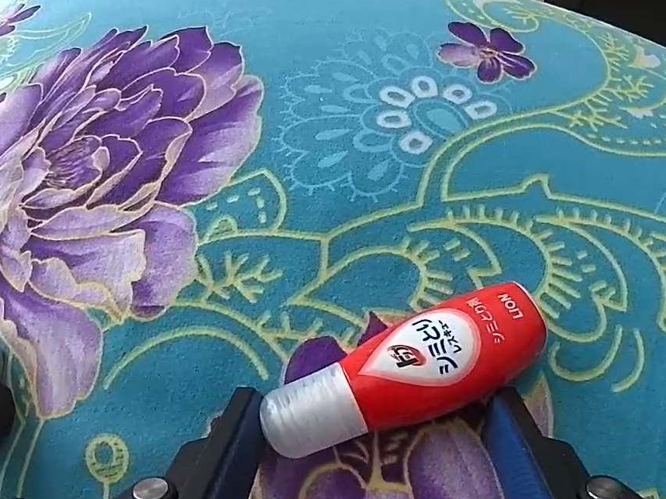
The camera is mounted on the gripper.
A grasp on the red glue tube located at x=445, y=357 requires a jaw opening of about 24 mm.
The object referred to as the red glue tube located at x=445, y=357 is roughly 76 mm long.
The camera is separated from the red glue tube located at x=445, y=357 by 110 mm.
